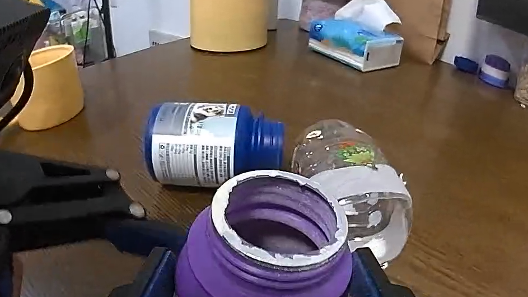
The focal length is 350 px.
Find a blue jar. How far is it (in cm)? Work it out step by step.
Position in the image: (196, 144)
Endpoints: (144, 143), (283, 146)
Apparent span = sqrt((283 - 144)**2 + (146 - 143)**2) = 139 px
Physical span ~ 9.8 cm
Depth = focal length * physical span / apparent span = 350 * 9.8 / 139 = 24.7 cm
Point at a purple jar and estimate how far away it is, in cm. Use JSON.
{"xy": [265, 258], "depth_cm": 9.0}
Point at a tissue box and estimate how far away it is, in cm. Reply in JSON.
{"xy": [367, 51], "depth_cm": 48.5}
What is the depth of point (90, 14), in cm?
156.2
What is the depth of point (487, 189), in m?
0.27
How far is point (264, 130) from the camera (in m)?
0.24
